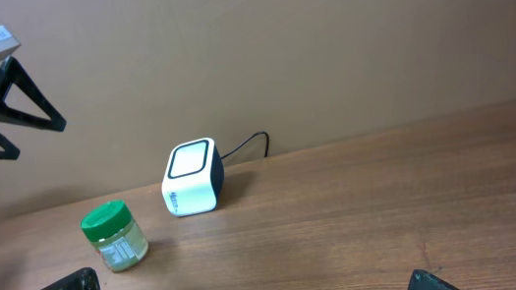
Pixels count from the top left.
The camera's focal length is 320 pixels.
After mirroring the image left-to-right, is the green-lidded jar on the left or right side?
right
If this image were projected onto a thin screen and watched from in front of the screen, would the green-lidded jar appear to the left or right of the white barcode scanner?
left
